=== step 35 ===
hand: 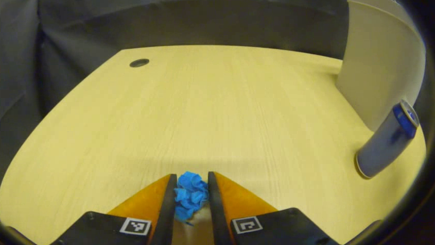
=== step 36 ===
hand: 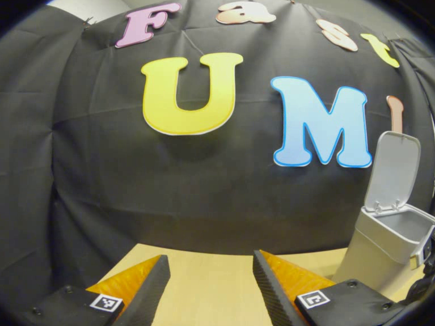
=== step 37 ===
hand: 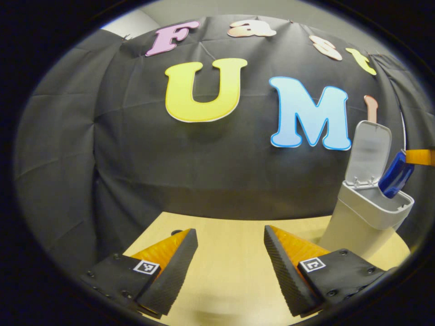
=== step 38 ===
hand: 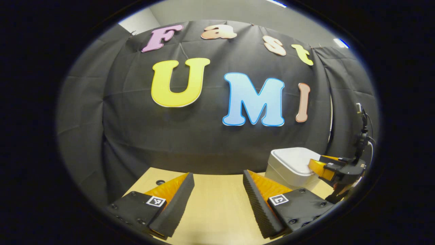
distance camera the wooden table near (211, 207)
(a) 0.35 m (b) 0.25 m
a
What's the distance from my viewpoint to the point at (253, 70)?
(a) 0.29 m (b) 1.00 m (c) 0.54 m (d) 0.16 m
c
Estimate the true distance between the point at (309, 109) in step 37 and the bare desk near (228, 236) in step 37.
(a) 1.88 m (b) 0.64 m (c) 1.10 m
b
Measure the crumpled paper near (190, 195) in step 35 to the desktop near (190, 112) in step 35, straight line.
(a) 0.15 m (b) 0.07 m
a
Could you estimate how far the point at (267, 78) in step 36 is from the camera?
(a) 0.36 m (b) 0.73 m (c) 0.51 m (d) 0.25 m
c
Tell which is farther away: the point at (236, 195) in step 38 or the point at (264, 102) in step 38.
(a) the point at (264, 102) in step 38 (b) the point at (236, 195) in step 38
a
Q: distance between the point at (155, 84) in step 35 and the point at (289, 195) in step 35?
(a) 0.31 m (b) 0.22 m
a
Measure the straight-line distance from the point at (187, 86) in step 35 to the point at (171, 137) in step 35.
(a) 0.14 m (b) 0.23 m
a
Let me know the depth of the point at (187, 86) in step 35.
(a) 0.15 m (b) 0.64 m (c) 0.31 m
c
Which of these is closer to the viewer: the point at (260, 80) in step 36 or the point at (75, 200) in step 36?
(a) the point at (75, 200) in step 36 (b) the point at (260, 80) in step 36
b
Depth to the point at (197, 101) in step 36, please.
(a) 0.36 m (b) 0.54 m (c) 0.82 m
b
